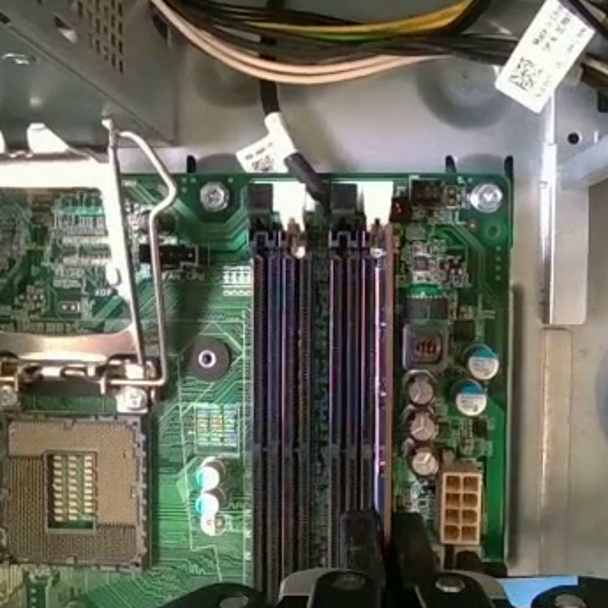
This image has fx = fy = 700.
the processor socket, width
4.0 centimeters
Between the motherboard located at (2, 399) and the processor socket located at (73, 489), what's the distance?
3.1 centimeters
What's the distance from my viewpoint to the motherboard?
19.0 centimeters
